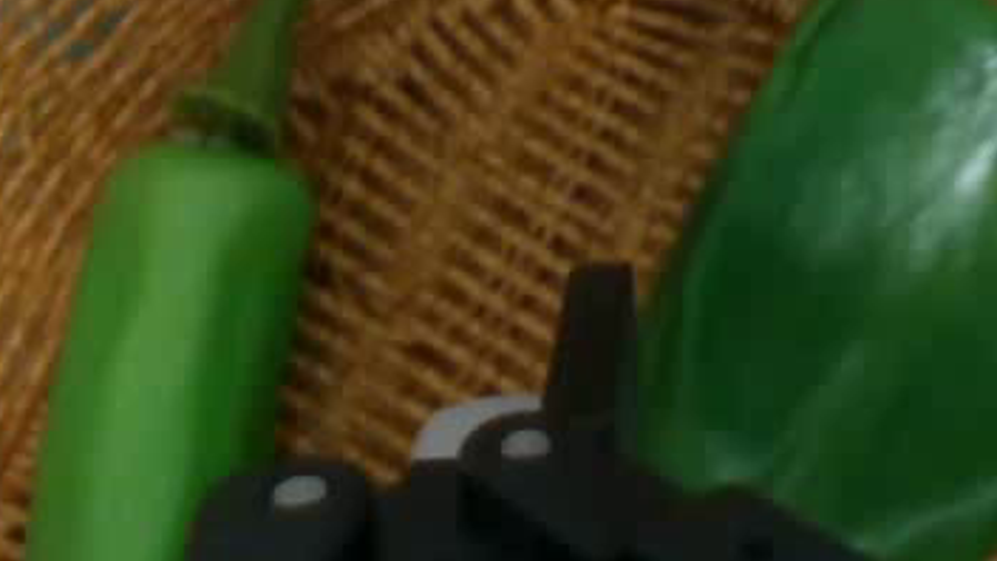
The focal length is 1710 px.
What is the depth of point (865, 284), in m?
0.209
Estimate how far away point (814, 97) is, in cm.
21.7
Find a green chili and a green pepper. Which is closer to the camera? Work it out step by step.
Green chili: at (162, 369), depth ≈ 24.1 cm
Green pepper: at (941, 256), depth ≈ 20.9 cm
Depths: 20.9 < 24.1
Closer to the camera: green pepper
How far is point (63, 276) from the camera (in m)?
0.274
